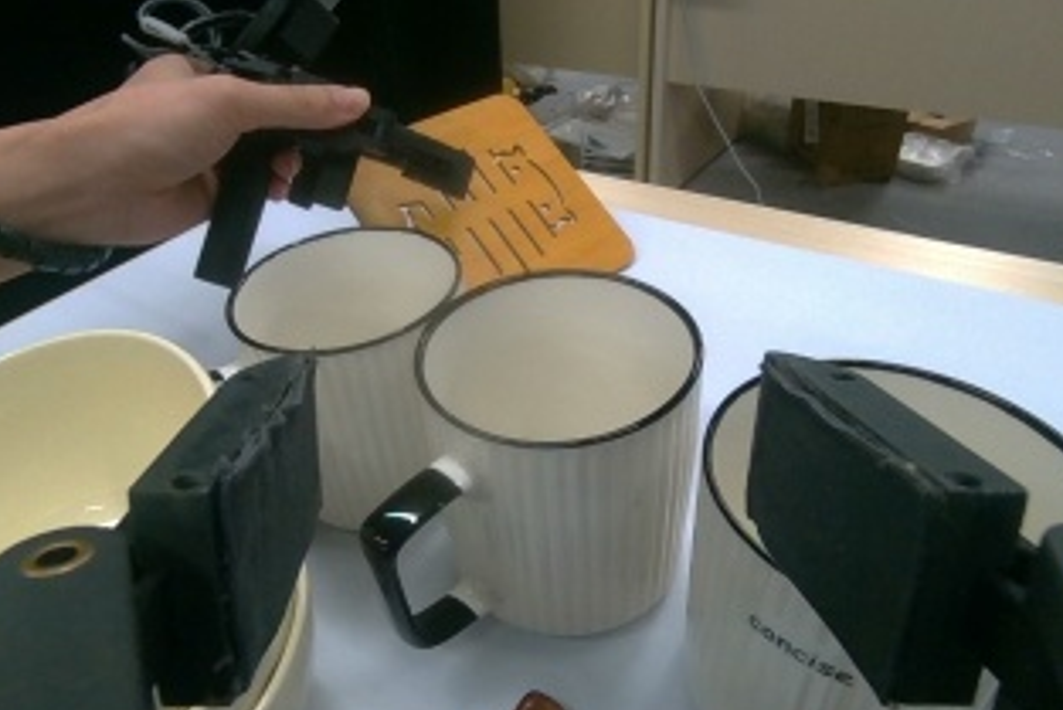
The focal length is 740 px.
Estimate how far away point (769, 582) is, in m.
0.160
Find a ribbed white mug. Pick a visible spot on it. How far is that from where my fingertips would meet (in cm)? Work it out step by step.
Where the fingertips would meet: at (526, 407), depth: about 11.2 cm
Ribbed white mug: at (562, 355), depth: about 26.9 cm
Forward = object depth - fingertip depth = 26.9 - 11.2 = 15.7 cm
Right of the fingertips: about 2.6 cm
Down from the fingertips: about -0.8 cm
Distance = sqrt(forward^2 + right^2 + down^2) = sqrt(15.7^2 + 2.6^2 + (-0.8)^2) = 15.9 cm
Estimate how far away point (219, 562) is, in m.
0.070
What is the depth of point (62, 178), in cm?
28.8
